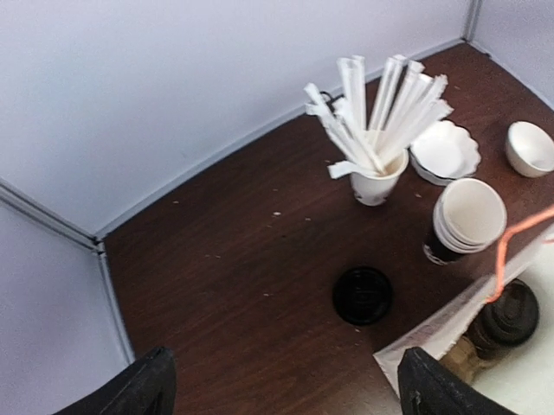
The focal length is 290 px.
### Pixel (121, 303) is less than 100cm from camera, true?
[A] Yes
[B] No
A

### distance camera pixel (443, 134)
[A] 109.4cm
[B] 49.9cm
[C] 162.1cm
[D] 73.9cm
B

### Does the gap between the lens and pixel (255, 25) exceed 60cm?
[A] Yes
[B] No
B

### Is it pixel (156, 219) or pixel (232, 285) that's farther from the camera?
[A] pixel (232, 285)
[B] pixel (156, 219)
B

### So how far away from us is pixel (267, 352) in this picture?
[A] 16.8cm
[B] 26.3cm
[C] 41.3cm
C

